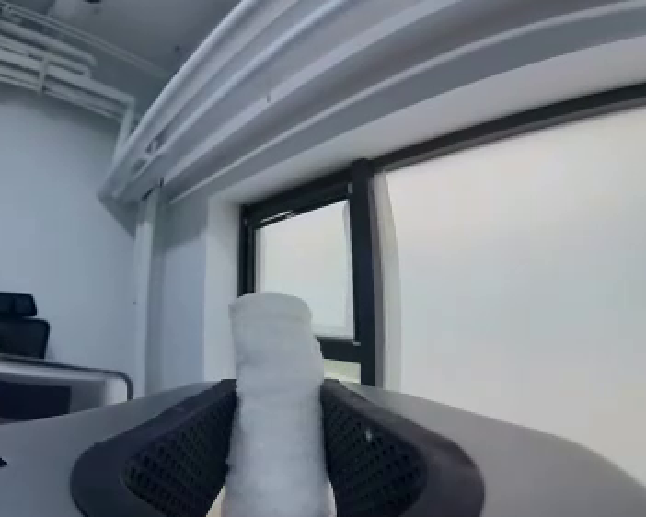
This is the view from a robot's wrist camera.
Q1. What's the z-distance of the roll at (275, 413) from the camera? [m] Tell me briefly.
A1. 0.09 metres from the camera.

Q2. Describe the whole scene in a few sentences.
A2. A dark gripper with textured pads holds a rolled white cloth upright in the foreground. Behind it are dark-framed windows with bright, featureless panes and a pale wall, with white pipes running along the top. Part of a black chair can be seen at the left edge.

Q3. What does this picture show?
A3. A gripper holding up a white rolled cloth in a room with pale walls, overhead pipes and dark-framed windows.

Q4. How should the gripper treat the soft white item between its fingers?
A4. Hold it with gentle, steady pressure so it doesn't get crushed or slip out.

